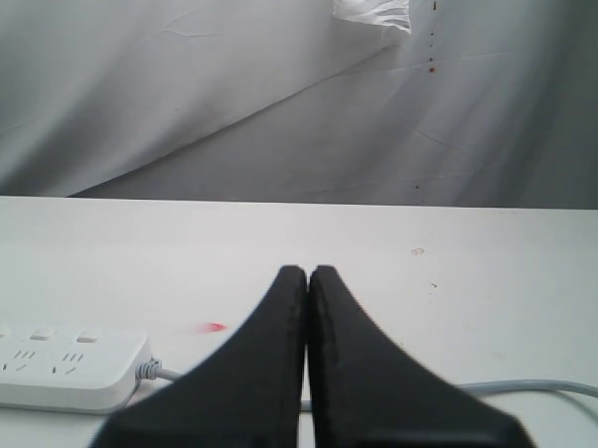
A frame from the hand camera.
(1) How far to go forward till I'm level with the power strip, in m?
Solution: 0.214 m.
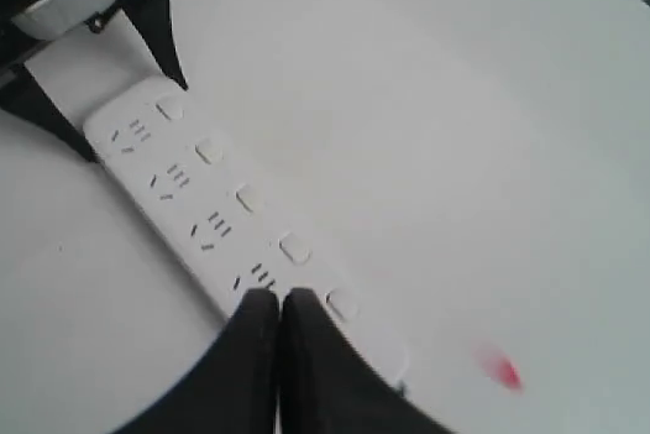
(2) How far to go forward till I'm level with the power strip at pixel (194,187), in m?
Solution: 0.257 m.
